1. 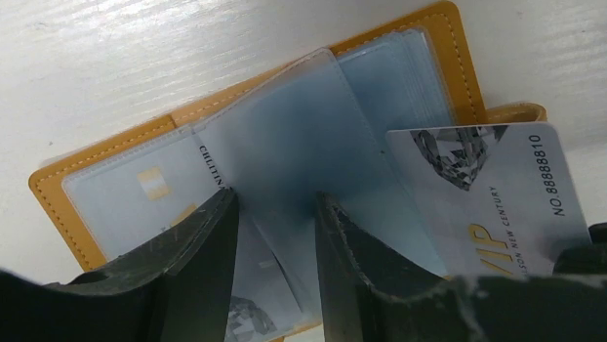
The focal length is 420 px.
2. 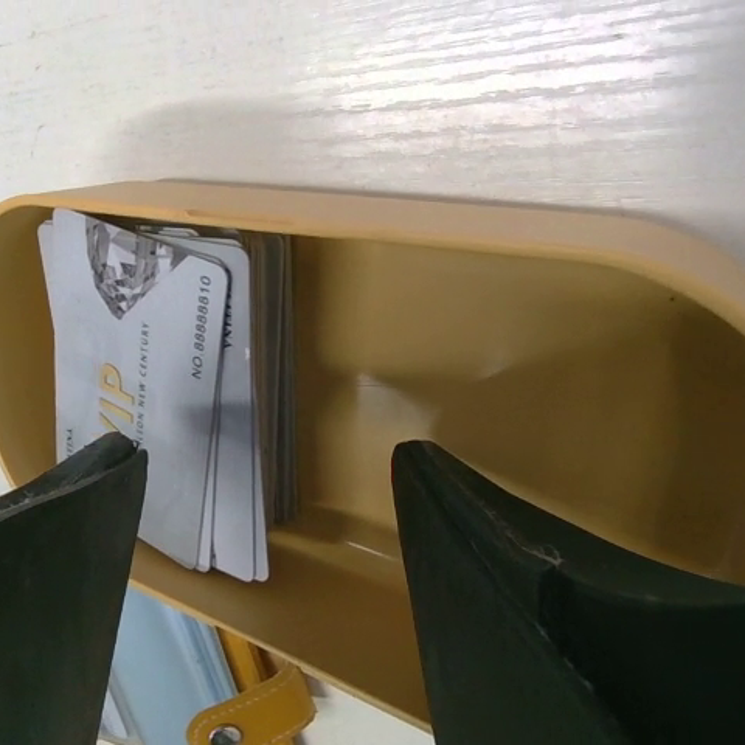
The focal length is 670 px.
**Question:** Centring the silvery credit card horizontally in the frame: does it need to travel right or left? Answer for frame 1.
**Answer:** Left.

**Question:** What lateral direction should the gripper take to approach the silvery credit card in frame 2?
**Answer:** Left.

